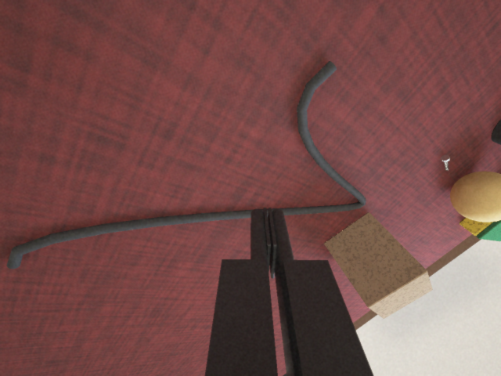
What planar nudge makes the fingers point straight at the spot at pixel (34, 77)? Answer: Move 10.6 cm left and 7.2 cm up to align with the spot at pixel (34, 77).
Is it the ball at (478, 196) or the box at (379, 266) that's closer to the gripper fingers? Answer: The answer is the box.
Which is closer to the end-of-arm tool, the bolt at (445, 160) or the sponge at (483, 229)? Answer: My pick is the bolt.
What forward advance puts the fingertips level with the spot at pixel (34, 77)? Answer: Approximately 1.0 cm.
